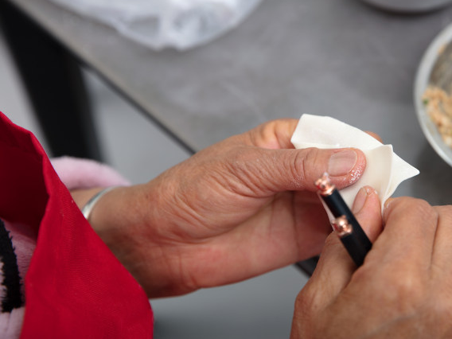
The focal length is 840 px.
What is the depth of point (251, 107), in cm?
67.3
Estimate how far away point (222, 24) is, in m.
0.731
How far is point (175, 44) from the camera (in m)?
0.724
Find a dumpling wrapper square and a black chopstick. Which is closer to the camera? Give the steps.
Dumpling wrapper square: pixel (355, 138), depth ≈ 50.3 cm
Black chopstick: pixel (344, 221), depth ≈ 44.5 cm
Depths: 44.5 < 50.3
Closer: black chopstick
